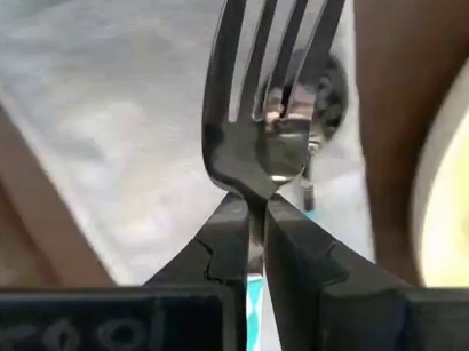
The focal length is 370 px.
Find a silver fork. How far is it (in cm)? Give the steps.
Pixel: (253, 146)
Edges: (206, 81), (313, 108)
Apparent size = sqrt((313 - 206)^2 + (108 - 81)^2) = 110 px
Physical size: about 3.2 cm
Depth = focal length * physical size / apparent size = 370 * 3.2 / 110 = 10.8 cm
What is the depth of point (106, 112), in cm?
12.7
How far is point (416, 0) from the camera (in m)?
0.135
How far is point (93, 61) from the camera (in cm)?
11.7
